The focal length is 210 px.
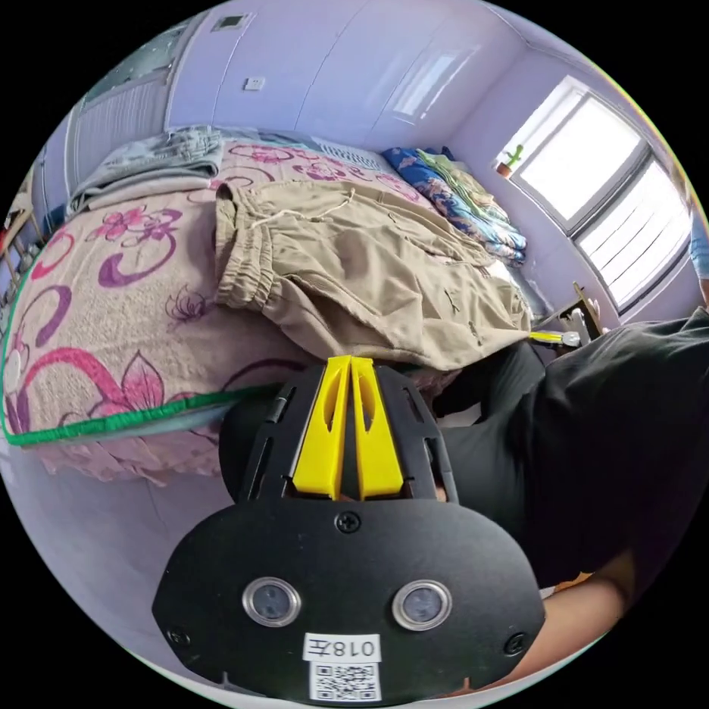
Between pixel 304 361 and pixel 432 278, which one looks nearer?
pixel 304 361

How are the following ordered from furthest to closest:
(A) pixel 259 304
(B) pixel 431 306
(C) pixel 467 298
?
(C) pixel 467 298 > (B) pixel 431 306 > (A) pixel 259 304

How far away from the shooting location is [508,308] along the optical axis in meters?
0.710

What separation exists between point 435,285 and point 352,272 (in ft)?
0.807

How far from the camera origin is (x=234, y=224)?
0.923ft

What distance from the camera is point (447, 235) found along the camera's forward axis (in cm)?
78.7

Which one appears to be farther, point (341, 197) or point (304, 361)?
point (341, 197)

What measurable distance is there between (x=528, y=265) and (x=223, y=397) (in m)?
1.916

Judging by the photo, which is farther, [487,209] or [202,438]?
[487,209]

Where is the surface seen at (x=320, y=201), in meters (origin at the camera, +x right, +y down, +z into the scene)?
(-0.088, -0.390, 0.462)

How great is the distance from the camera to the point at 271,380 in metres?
0.259

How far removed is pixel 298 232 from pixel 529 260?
5.643 ft

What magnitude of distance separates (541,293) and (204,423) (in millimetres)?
1965

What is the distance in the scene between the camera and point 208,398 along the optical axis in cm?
22.0

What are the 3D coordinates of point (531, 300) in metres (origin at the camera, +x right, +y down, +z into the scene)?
(1.143, -0.355, 1.072)

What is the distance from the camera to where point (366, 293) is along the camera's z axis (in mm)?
336

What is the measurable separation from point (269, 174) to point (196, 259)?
49.4 cm

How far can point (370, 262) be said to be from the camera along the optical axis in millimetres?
361

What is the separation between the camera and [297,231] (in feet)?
1.166

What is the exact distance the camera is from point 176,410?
7.59 inches

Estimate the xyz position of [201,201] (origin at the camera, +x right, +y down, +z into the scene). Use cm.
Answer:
(-34.0, -34.1, 32.6)

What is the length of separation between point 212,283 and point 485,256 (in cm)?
113.3

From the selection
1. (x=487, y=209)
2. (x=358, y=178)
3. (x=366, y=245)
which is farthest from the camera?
(x=487, y=209)
